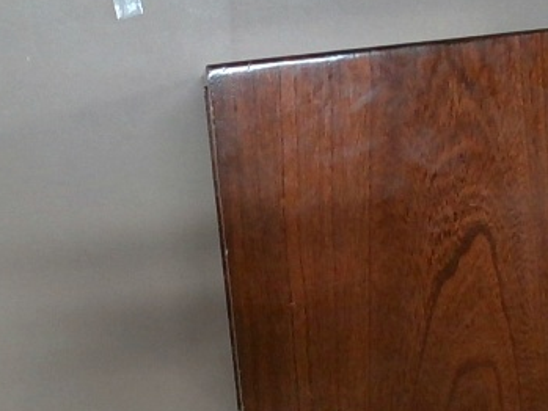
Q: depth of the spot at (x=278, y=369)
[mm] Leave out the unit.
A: 391
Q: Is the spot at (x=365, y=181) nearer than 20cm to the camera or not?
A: no
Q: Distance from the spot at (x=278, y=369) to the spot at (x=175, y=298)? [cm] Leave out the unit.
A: 22.1
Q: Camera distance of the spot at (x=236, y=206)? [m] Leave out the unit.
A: 0.367
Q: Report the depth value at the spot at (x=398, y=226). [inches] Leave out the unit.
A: 15.1
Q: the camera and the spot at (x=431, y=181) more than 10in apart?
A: yes
